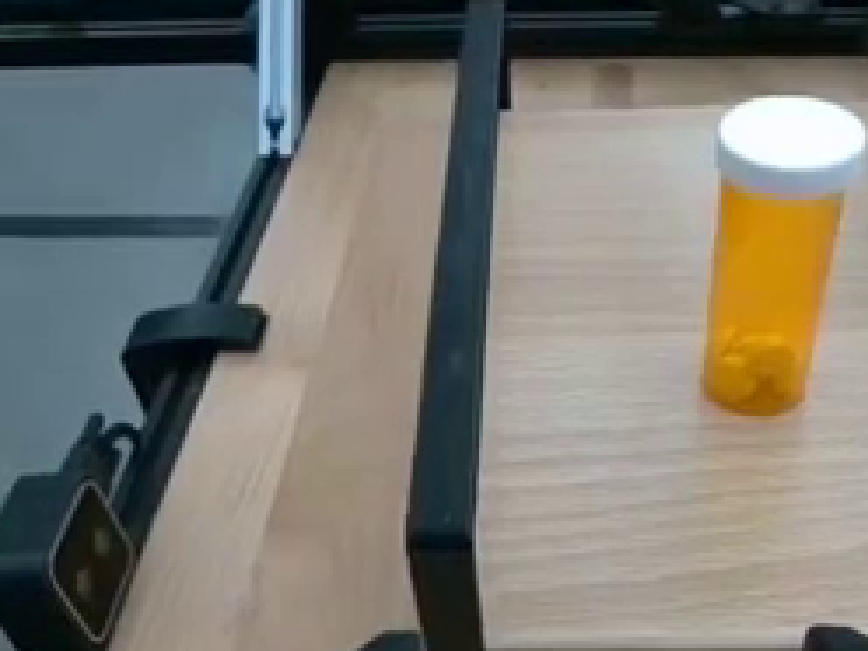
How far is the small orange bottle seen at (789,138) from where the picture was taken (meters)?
0.204 m

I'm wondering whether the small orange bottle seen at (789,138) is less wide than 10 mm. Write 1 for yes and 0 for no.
0

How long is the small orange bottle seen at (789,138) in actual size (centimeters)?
6.4 cm

